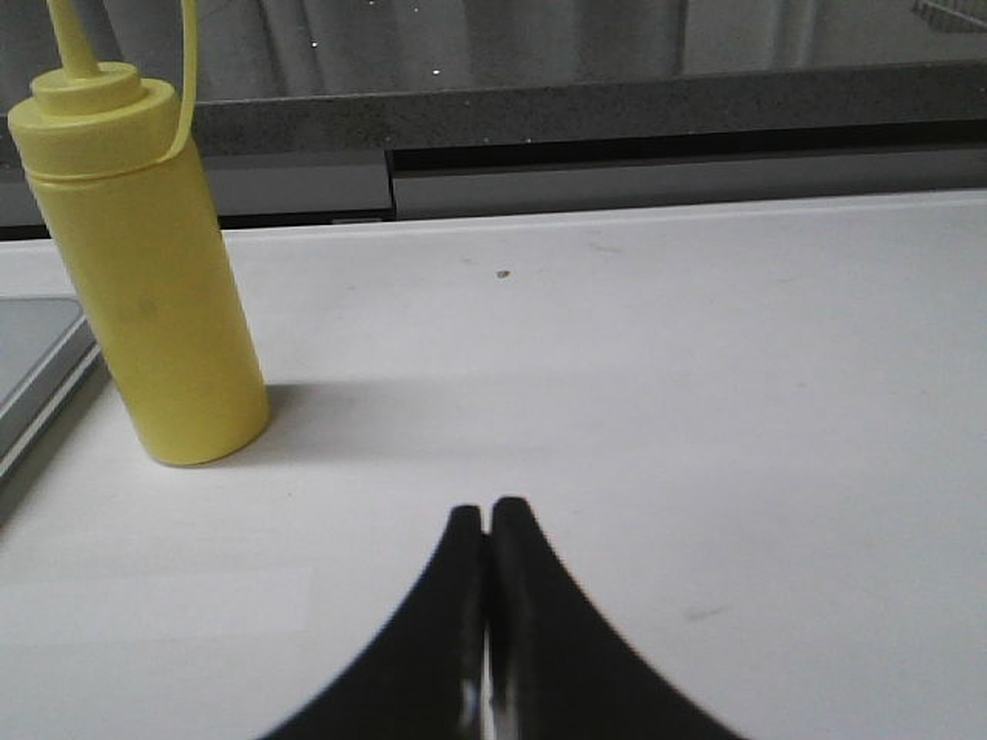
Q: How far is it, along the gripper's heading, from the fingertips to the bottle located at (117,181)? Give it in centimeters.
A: 18.1 centimeters.
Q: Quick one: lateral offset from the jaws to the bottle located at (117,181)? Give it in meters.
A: 0.138 meters left.
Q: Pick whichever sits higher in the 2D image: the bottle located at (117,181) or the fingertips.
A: The bottle located at (117,181).
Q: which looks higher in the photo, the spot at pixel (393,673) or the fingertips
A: The fingertips.
